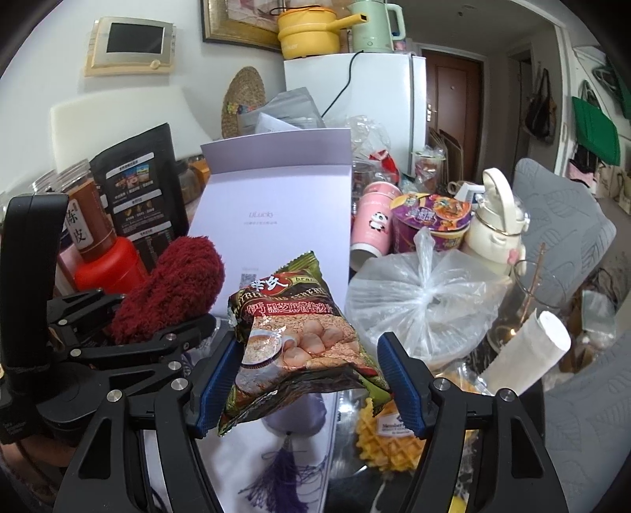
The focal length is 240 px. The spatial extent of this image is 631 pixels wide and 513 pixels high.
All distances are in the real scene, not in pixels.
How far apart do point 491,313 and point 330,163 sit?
0.272 meters

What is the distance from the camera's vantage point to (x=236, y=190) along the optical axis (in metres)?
0.326

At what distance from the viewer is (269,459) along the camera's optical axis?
0.595 feet

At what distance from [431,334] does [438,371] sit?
37 mm

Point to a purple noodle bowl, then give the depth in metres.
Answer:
(430, 221), 0.309 metres

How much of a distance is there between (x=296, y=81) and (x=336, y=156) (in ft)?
2.156

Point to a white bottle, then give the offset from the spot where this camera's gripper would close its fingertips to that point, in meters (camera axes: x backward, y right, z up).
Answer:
(497, 221), offset (-0.122, 0.250, 0.101)

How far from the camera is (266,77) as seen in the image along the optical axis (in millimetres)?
708

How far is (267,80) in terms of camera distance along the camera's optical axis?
72.0 cm

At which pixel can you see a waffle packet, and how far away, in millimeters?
[391, 442], 159 millimeters

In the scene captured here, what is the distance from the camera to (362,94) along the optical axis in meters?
0.654

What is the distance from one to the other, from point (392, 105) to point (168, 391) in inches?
35.17

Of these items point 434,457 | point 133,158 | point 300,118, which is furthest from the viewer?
point 300,118

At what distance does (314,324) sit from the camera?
0.326 ft

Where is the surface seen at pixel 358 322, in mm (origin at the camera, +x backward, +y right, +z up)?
(-209, 42, -47)

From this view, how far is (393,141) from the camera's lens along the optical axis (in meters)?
0.729

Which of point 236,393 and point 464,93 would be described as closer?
point 236,393

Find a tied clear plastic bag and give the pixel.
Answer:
(418, 304)

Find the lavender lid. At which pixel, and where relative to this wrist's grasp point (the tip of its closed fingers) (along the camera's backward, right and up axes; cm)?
[276,213], offset (-16.9, -4.3, 10.6)

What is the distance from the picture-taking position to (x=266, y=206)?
0.305m

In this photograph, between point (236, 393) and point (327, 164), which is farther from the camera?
point (327, 164)

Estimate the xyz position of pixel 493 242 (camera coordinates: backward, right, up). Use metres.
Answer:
(-0.261, 0.251, 0.037)
